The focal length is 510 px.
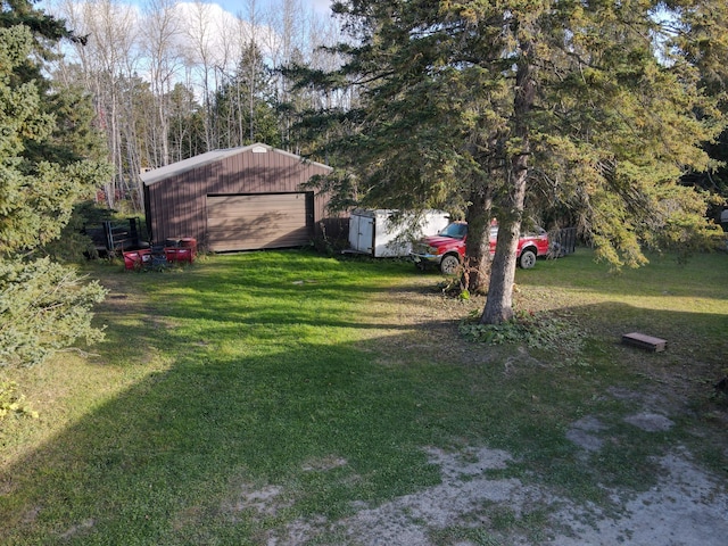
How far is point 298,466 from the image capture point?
4.86 meters

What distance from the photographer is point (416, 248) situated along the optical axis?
12.9m

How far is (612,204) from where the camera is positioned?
7957mm

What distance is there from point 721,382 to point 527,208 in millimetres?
4211

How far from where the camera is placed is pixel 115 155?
97.1 ft

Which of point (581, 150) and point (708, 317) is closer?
point (581, 150)

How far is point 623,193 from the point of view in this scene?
24.5 ft

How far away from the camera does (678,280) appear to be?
13.9m

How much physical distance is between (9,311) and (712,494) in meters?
6.64

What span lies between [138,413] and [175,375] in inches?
44.0

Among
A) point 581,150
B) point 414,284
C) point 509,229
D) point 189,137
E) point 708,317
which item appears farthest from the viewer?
point 189,137

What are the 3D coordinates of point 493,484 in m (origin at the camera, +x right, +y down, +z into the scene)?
(1.18, 1.93, 4.64)

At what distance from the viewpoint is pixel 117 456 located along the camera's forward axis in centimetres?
498

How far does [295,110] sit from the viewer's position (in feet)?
50.8

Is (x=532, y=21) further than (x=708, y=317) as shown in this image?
No

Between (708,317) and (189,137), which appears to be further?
(189,137)

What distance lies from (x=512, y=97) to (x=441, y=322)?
4.17 metres

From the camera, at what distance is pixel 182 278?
13.2 meters

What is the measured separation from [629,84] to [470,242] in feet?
17.8

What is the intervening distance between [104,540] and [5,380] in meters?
3.13

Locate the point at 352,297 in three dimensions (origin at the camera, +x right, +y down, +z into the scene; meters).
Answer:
(-0.27, 0.56, 11.60)

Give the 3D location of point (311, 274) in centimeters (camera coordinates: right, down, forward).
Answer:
(-146, 5, 1398)

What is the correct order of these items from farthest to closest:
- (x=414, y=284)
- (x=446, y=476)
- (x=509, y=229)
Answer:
(x=414, y=284), (x=509, y=229), (x=446, y=476)
